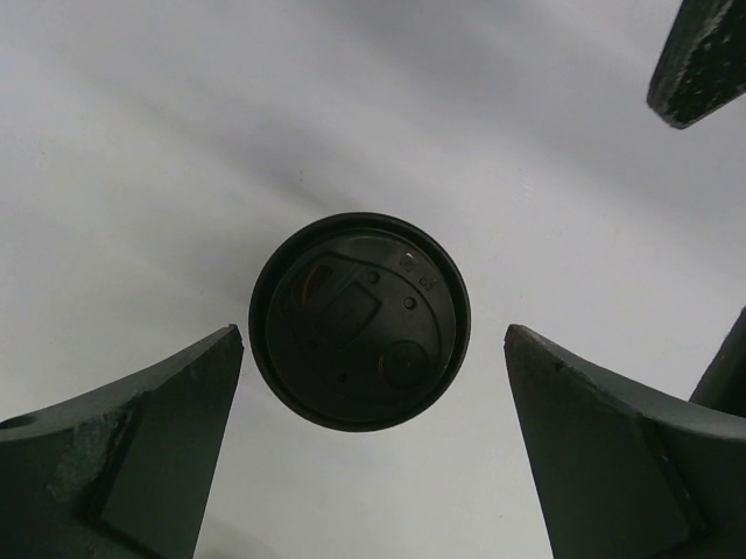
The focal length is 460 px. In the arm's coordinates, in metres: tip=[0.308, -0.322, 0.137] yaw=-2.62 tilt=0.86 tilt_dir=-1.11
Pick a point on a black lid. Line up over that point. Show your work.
Black lid: at (359, 320)
Where the gripper would land: (368, 329)
Gap right in the image ≈ -0.004 m
Gap up in the image ≈ 0.003 m
Image right, in the arm's axes = (cos(yaw), sin(yaw)) = (cos(-2.62), sin(-2.62)) = (-0.867, -0.498)
Image up, in the arm's axes = (-sin(yaw), cos(yaw)) = (0.498, -0.867)
Move = gap right × image right + gap up × image up = -0.004 × (-0.867, -0.498) + 0.003 × (0.498, -0.867) = (0.005, -0.001) m
Goal = tip + move = (0.308, -0.322) + (0.005, -0.001) = (0.313, -0.323) m
Distance to move = √(0.005² + (-0.001)²) = 0.005 m
Already lined up (within 0.02 m)? 0.005 < 0.02, so yes
